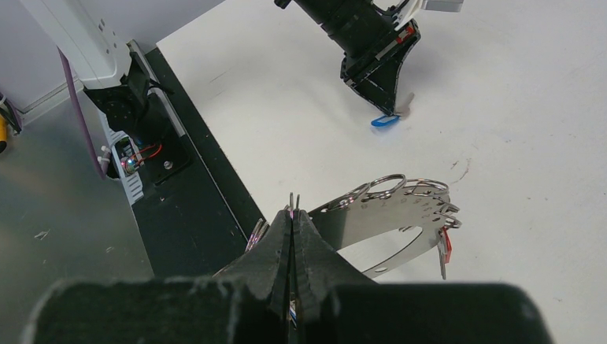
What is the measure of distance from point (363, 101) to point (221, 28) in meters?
0.365

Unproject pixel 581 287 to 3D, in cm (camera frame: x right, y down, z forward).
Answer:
(26.8, 11.2, 33.0)

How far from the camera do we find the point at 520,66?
0.471 metres

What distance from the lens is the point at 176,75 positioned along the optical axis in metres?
0.649

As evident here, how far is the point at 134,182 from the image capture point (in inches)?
21.18

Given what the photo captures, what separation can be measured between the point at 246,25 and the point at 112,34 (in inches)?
11.38

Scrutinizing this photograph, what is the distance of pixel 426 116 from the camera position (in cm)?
46.7

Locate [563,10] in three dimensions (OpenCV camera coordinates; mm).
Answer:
(378, -235, 501)

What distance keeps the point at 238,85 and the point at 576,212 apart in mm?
501

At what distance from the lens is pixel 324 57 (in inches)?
22.46

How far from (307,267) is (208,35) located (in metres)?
0.705

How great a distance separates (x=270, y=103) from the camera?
0.550 meters

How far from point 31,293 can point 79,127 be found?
1.024 feet

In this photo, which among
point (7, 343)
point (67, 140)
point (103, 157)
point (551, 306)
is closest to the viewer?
point (551, 306)

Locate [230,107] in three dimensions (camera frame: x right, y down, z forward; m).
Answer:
(-0.123, -0.108, 0.568)

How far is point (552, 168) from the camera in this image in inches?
15.47

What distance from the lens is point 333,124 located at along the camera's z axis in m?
0.497

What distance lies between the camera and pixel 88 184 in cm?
56.1

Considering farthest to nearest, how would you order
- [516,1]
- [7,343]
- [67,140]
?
[67,140] > [516,1] > [7,343]

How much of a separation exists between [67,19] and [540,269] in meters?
0.576

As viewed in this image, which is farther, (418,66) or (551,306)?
(418,66)

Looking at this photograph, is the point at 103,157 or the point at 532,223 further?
the point at 103,157

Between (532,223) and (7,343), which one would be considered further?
(7,343)
